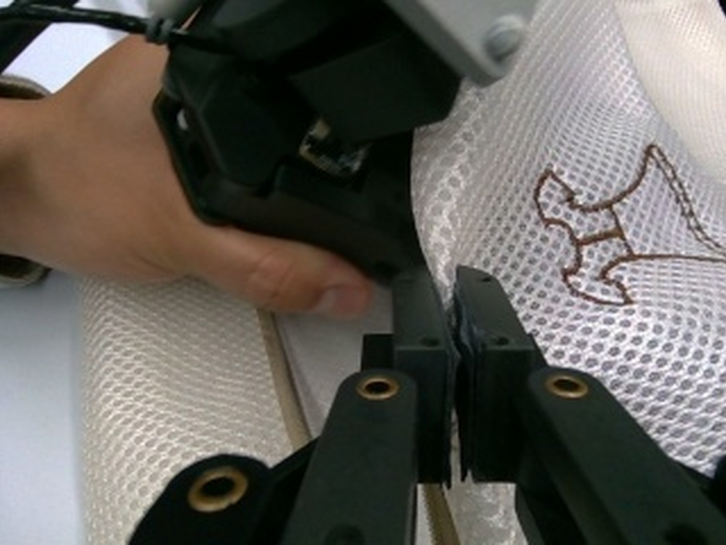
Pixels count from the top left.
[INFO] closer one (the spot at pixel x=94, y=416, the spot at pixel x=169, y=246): the spot at pixel x=169, y=246
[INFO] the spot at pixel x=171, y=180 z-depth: 13 cm
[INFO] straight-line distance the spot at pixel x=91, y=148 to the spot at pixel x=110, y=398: 9 cm
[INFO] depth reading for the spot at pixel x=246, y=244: 13 cm
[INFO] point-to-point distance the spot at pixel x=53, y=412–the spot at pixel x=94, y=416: 2 cm
